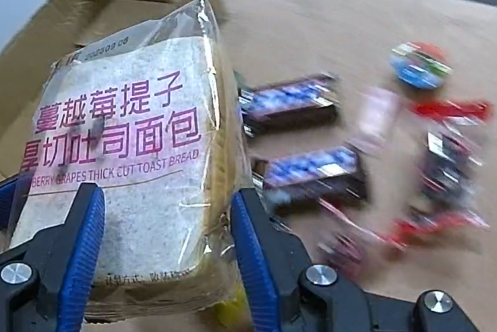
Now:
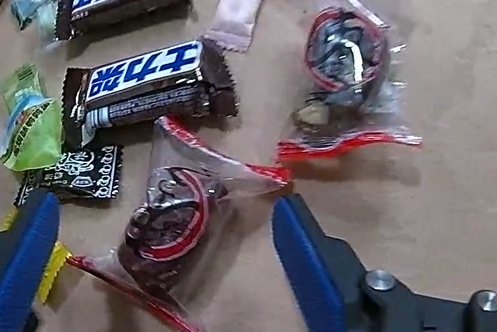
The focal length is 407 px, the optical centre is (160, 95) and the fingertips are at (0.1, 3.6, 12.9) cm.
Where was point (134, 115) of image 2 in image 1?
[304, 197]
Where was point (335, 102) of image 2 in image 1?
[435, 197]
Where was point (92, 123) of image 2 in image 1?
[273, 199]
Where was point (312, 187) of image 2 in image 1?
[417, 252]
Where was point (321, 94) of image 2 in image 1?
[426, 191]
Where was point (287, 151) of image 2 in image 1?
[403, 227]
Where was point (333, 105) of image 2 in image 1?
[433, 198]
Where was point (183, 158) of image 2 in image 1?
[340, 227]
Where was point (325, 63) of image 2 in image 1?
[429, 169]
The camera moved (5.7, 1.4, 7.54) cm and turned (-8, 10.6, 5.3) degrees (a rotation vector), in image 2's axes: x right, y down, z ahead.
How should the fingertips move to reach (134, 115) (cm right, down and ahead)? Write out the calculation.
Same point in image 1: (304, 197)
Lens distortion: too large to triangulate
Depth ≈ 16.9 cm
Right of the camera = (x - centre x) · depth / focal length = (134 - 160) · 16.9 / 407 = -1.1 cm
Down from the camera = (y - centre y) · depth / focal length = (115 - 95) · 16.9 / 407 = 0.8 cm
From the fingertips = (right, down, depth) - fingertips = (-1.1, 0.8, 16.9) - (0.1, 3.6, 12.9) = (-1.2, -2.8, 4.0) cm
Would closing now pinch that exact spot? no
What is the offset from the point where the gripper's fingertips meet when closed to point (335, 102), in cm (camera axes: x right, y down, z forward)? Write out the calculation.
Same point in image 1: (435, 197)
Lens distortion: too large to triangulate
Depth ≈ 13.7 cm
Right of the camera ≈ 6.3 cm
Down from the camera ≈ 0.3 cm
From the fingertips = (right, down, depth) - fingertips = (6.3, 0.3, 13.7) - (0.1, 3.6, 12.9) = (6.2, -3.3, 0.8) cm
Would closing now pinch that exact spot? no
